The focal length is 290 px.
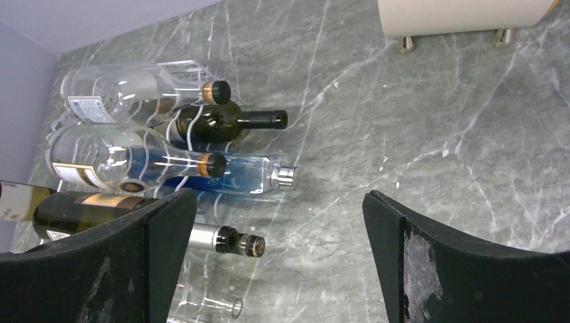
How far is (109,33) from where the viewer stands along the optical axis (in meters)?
0.734

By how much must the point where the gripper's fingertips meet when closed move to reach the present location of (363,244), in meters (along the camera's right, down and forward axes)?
(0.105, 0.096, 0.247)

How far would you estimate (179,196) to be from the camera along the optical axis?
131 mm

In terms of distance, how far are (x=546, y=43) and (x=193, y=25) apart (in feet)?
2.043

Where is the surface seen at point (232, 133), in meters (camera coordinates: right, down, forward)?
(-0.093, -0.043, 0.470)

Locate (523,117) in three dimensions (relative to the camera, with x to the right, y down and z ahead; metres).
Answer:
(0.298, -0.054, 0.368)

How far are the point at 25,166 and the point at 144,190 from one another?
0.594 meters

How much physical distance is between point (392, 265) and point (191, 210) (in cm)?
9.6

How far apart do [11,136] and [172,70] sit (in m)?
0.603

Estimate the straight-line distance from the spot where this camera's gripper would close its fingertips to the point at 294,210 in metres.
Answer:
0.301

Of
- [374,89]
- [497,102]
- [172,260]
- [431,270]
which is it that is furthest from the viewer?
[374,89]

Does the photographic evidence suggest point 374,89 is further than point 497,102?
Yes

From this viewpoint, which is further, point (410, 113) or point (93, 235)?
point (410, 113)

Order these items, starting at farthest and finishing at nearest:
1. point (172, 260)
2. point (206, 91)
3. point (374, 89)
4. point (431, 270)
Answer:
point (374, 89)
point (206, 91)
point (172, 260)
point (431, 270)

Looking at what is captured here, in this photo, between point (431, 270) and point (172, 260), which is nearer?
point (431, 270)

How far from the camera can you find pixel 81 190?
434 mm

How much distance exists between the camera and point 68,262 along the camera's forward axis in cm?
6.5

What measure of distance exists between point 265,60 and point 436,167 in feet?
1.134

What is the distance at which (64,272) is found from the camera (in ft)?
0.209

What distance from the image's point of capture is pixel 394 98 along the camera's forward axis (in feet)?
1.427

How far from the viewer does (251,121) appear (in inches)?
17.76

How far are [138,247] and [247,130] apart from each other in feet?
1.396

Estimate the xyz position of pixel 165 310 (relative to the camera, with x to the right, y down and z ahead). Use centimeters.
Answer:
(-5.0, 6.0, 11.5)

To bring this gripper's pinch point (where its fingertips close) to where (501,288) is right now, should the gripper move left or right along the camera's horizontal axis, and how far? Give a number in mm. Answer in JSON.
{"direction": "right", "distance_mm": 45}

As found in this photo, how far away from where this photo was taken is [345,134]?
0.447m

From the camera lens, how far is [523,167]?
35.4cm

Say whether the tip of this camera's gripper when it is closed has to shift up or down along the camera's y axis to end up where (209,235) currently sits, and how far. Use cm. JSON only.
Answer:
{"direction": "down", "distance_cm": 6.1}
